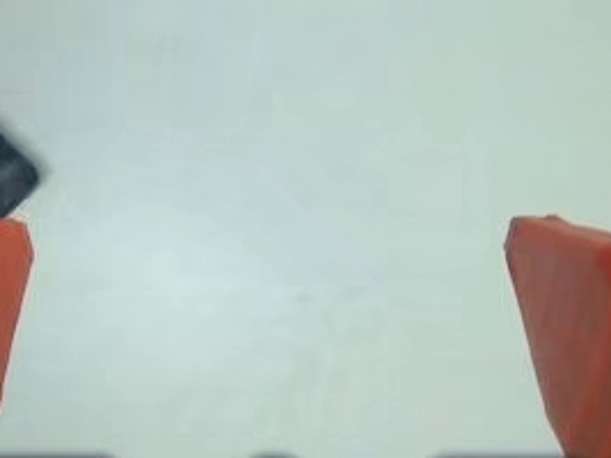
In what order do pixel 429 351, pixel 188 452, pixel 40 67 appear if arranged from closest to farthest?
pixel 40 67 < pixel 188 452 < pixel 429 351

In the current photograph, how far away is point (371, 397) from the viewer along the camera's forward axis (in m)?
0.34

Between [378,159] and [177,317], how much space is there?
0.355ft

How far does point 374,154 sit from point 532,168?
111 mm

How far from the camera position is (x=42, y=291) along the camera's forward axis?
0.22 m

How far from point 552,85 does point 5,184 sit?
0.27 metres

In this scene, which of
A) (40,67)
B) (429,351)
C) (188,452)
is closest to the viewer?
(40,67)

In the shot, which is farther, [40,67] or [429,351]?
[429,351]

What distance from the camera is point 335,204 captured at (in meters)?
0.29

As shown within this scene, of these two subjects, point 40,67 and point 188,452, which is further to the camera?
point 188,452

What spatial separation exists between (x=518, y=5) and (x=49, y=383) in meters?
0.26

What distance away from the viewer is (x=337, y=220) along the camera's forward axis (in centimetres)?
29.0

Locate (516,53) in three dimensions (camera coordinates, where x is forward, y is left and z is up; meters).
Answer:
(0.330, -0.096, 0.079)

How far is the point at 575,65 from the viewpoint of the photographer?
36.0 cm

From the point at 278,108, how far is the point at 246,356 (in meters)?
0.10

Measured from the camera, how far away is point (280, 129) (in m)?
0.26

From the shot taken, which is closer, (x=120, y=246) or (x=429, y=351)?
(x=120, y=246)

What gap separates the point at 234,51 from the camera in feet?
0.79

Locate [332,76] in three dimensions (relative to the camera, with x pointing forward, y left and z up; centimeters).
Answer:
(26.8, -1.0, 5.7)

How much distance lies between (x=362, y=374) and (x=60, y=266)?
0.537ft

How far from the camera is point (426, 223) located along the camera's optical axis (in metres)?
0.33

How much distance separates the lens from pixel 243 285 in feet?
0.88

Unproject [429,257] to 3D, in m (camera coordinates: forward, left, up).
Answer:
(0.332, -0.059, -0.014)
